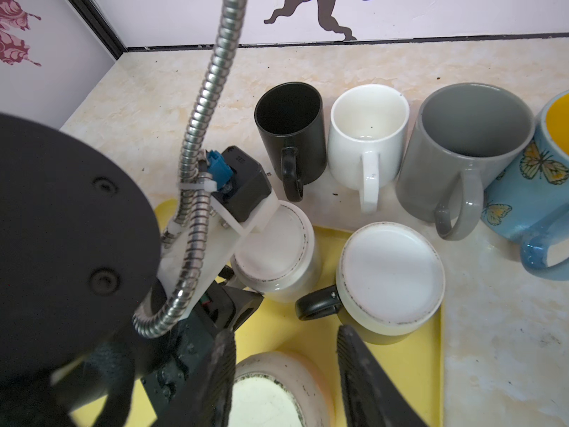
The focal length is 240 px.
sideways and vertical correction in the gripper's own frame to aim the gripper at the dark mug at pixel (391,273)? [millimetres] Right 75 millimetres; down 27 millimetres
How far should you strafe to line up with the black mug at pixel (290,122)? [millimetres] Right 11 millimetres
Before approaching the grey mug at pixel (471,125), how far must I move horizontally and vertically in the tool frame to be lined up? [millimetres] Right 184 millimetres; up 46 millimetres
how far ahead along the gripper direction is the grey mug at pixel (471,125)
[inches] 6.8 inches
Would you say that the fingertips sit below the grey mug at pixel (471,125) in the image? Yes
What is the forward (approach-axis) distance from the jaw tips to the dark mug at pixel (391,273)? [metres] 0.064 metres
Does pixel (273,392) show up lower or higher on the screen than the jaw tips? Lower
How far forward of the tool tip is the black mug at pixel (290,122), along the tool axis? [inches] 10.8 inches
